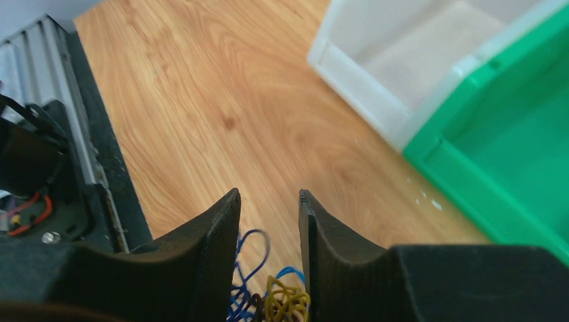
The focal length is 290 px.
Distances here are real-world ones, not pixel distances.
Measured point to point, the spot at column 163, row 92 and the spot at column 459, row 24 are 0.318 metres apart.
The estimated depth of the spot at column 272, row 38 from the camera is 0.328 metres.
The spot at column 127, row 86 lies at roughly 0.353 metres from the camera.
